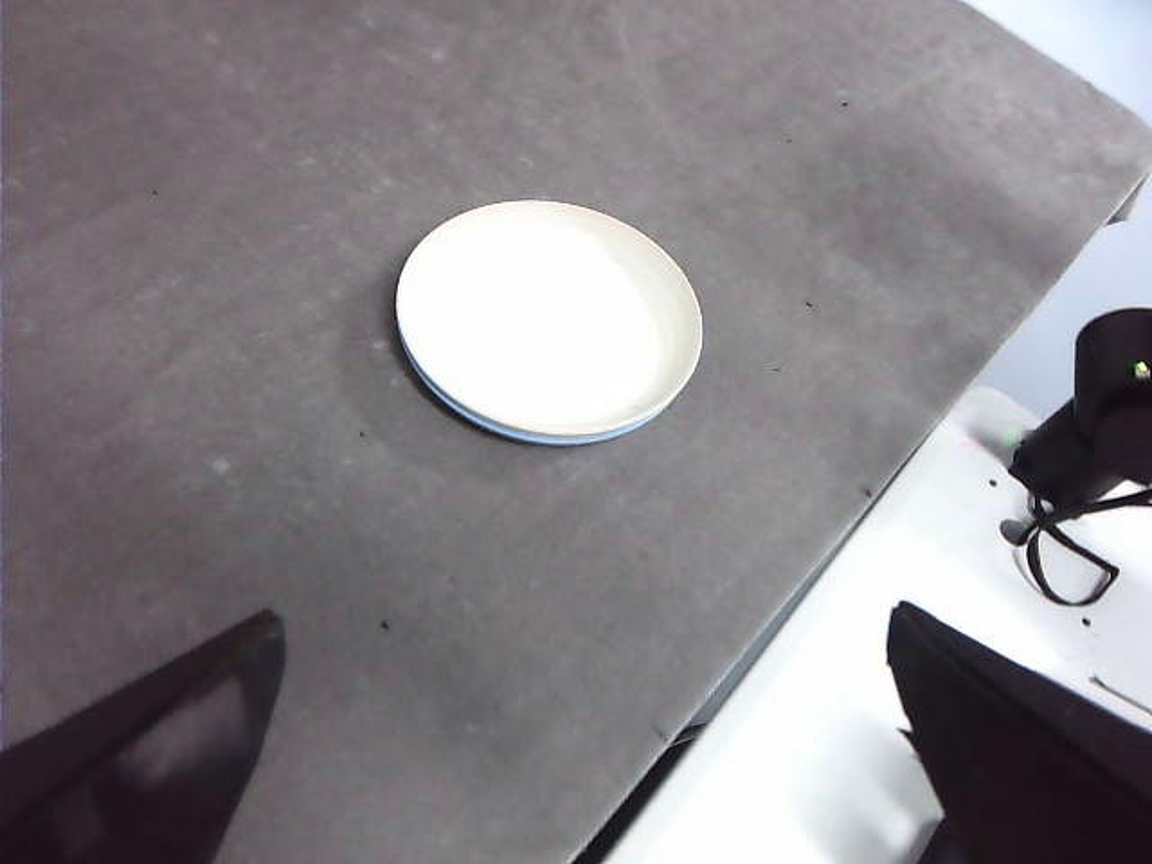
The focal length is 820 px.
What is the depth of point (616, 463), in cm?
52.5
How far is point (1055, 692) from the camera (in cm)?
9.3
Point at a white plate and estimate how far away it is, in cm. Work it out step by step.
Pixel: (549, 323)
Edge pixels: (398, 323), (701, 323)
Size in pixels = 701 - 398 = 303 px
Physical size ~ 20.6 cm
Distance from the camera = focal length * physical size / size in pixels = 820 * 20.6 / 303 = 55.7 cm
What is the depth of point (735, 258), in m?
0.642
